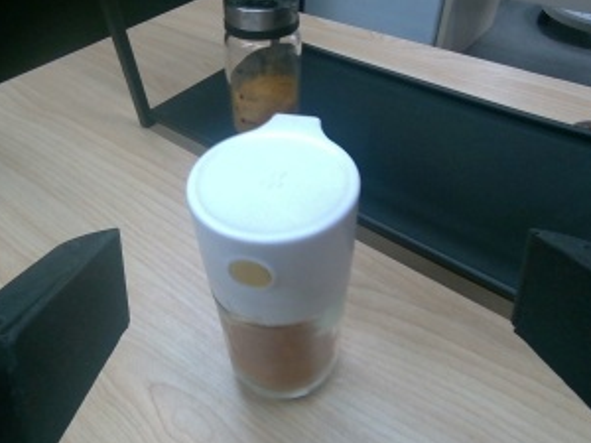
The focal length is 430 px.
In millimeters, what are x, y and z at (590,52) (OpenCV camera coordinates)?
(1268, -731, 1867)

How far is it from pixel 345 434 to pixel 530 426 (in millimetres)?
86

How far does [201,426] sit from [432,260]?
0.16 meters

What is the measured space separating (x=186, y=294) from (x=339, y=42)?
15.21 inches

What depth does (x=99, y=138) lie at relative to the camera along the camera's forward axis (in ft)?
1.29

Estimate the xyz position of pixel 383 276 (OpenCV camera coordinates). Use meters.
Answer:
(0.054, 0.034, 0.269)

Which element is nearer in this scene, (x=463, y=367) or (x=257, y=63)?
(x=463, y=367)

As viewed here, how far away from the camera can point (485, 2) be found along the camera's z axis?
1.89 metres

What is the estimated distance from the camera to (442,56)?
0.48 metres

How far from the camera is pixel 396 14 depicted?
1.67m

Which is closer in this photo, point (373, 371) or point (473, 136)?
point (373, 371)

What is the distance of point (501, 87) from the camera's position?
426mm

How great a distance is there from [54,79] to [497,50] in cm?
195.6

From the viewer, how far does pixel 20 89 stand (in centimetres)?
46.3

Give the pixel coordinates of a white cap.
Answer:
(276, 254)

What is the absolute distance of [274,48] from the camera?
0.987 feet

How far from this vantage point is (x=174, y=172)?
1.184 ft

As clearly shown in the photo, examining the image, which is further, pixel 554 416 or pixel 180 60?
pixel 180 60
